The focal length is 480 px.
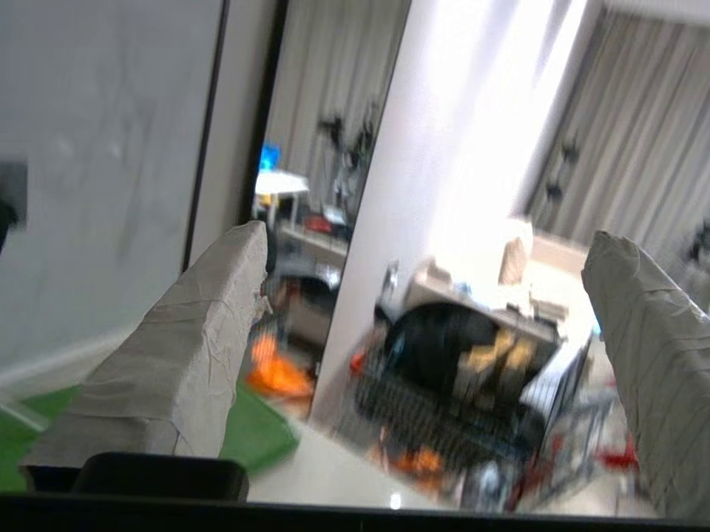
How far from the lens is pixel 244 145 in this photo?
2.739ft

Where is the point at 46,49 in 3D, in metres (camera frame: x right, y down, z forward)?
(-0.348, -0.245, 0.551)

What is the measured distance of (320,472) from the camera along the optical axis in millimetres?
704

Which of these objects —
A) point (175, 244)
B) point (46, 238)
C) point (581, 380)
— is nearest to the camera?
point (46, 238)

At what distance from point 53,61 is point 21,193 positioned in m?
0.158

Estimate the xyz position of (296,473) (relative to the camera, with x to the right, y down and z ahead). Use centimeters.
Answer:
(-8.5, 30.3, 69.2)

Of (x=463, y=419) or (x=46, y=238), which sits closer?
(x=46, y=238)

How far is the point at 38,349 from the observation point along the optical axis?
2.181ft

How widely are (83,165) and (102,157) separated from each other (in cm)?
2.6

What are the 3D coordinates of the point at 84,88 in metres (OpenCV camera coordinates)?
(-0.332, -0.219, 0.597)

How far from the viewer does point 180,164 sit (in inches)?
29.28

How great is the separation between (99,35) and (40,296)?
1.118 feet

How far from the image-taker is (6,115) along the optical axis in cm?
54.3

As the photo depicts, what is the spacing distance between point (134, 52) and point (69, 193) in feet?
0.661

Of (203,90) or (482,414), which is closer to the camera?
(203,90)

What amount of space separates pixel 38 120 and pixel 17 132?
2.7cm

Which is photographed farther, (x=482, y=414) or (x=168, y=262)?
(x=482, y=414)

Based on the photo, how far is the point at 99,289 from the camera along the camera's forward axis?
0.709 meters

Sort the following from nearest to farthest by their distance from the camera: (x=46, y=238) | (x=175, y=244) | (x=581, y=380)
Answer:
(x=46, y=238) < (x=175, y=244) < (x=581, y=380)

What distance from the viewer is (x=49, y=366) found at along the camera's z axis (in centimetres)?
68.9

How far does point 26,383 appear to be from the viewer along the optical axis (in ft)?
2.178

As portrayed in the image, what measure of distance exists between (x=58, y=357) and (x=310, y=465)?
39.6cm

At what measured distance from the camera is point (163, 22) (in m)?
0.644
